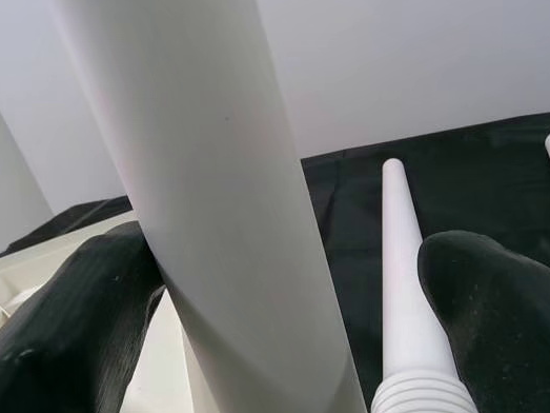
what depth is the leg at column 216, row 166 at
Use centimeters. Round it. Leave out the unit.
7
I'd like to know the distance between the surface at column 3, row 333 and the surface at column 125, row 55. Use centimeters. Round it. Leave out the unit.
4
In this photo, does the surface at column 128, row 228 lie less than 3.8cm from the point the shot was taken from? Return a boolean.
False
